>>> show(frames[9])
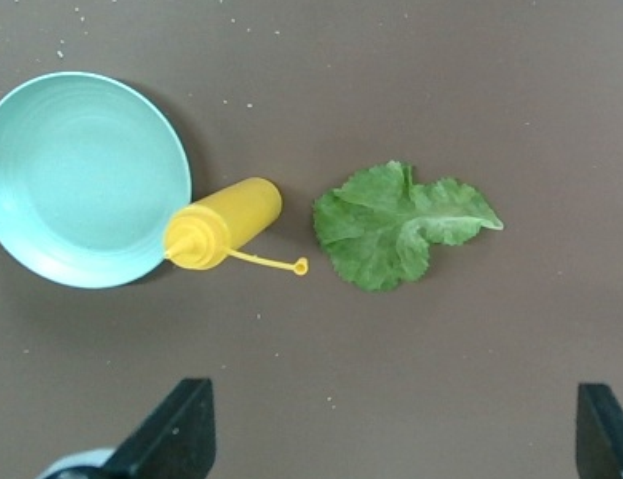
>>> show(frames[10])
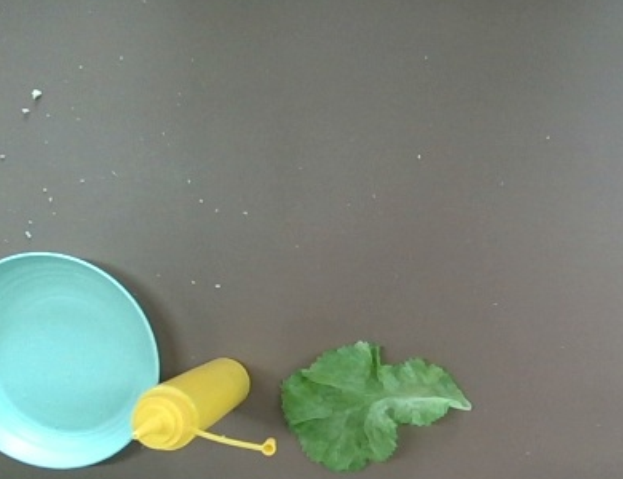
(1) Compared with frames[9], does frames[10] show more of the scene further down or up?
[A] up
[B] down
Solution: A
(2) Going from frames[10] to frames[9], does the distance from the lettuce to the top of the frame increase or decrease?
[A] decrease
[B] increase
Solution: A
